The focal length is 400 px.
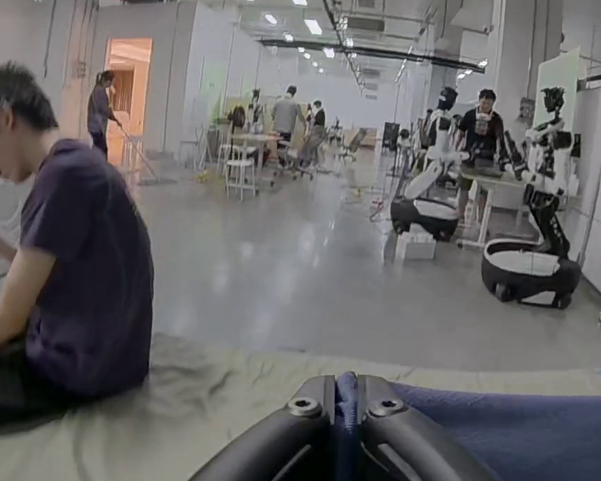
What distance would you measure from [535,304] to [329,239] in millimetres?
1941

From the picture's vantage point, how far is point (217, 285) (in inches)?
103.94

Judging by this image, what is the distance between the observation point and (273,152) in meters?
6.447

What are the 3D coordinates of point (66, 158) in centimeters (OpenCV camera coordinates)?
(-42.2, -13.6, 63.0)

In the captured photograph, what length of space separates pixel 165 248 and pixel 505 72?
16.624 ft

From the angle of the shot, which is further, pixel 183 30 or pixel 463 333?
pixel 183 30

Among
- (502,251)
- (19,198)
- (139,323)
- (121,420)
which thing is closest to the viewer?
(121,420)

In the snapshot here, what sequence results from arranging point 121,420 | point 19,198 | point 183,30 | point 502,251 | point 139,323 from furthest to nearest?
point 183,30
point 502,251
point 19,198
point 139,323
point 121,420

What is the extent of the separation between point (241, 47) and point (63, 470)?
7.325 metres

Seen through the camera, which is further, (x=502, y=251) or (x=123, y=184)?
(x=502, y=251)

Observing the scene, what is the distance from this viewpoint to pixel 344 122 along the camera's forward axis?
22.101ft

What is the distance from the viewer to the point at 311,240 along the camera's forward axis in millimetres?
3723

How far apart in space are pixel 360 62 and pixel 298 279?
512.1cm

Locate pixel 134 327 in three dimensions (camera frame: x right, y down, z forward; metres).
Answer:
(-0.345, 0.183, 0.774)

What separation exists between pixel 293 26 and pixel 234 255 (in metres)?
5.531

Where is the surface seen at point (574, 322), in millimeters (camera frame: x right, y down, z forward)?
(1824, 594, 2225)

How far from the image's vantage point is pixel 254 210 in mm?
4536

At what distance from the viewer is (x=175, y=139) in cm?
669.0

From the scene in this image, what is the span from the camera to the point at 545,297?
2.389 metres

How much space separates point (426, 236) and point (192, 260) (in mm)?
2015

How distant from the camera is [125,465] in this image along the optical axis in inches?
23.40

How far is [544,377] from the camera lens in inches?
35.81

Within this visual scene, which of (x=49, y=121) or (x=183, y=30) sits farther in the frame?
(x=183, y=30)
